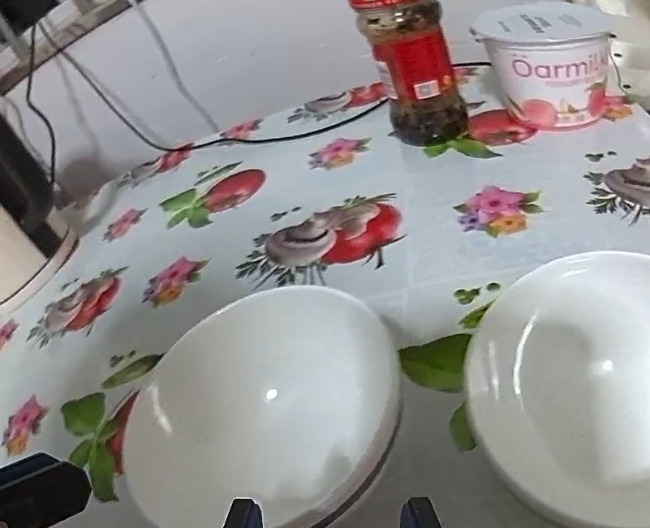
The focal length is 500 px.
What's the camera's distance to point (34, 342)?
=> The distance from the camera to point (34, 342) is 0.416 m.
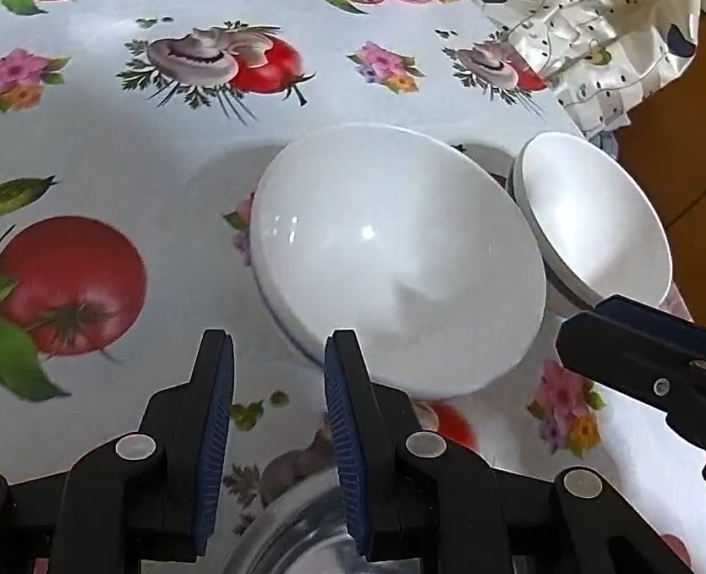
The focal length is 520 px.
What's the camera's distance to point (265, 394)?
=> The distance from the camera to point (265, 394) is 0.208 m.
